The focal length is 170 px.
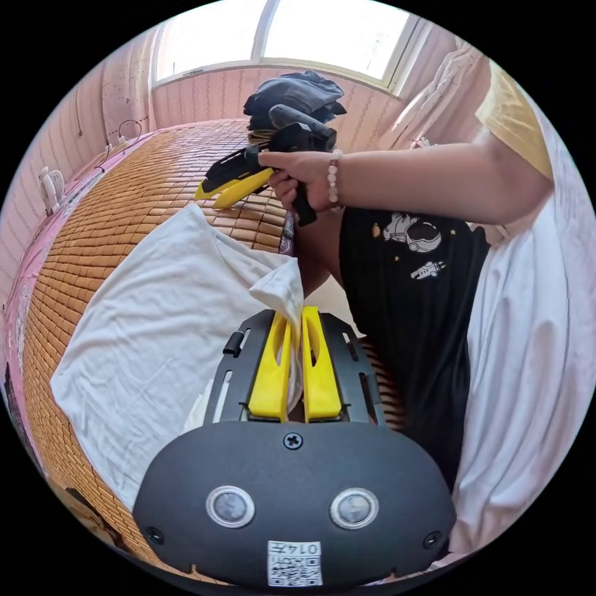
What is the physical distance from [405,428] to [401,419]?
15 millimetres

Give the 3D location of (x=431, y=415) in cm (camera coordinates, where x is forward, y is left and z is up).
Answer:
(14.2, -15.2, -13.0)

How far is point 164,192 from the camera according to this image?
262 mm

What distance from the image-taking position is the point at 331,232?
9.66 inches

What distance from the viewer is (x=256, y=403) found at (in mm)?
61

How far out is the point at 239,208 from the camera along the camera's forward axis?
26.7 cm

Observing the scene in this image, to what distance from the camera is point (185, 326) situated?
7.04 inches

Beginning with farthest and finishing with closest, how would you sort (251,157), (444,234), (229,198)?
(229,198) → (251,157) → (444,234)

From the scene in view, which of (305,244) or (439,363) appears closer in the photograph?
(439,363)

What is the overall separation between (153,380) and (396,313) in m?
0.293

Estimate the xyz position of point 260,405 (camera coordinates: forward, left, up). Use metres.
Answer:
(0.060, 0.016, -0.040)

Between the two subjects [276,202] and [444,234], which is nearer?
[444,234]

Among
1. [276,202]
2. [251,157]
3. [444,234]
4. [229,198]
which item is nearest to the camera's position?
[444,234]

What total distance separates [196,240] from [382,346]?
30.4 centimetres

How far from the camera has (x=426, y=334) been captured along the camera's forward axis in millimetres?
155

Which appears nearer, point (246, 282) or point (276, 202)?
point (246, 282)

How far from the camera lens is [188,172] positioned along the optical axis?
298mm

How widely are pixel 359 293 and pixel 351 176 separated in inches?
5.69

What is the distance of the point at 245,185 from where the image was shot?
22.5cm

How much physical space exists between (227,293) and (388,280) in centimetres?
19.3

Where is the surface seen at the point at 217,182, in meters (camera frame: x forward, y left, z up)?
(0.201, 0.121, 0.175)

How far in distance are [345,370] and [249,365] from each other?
0.143 ft

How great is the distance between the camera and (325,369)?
0.076 m
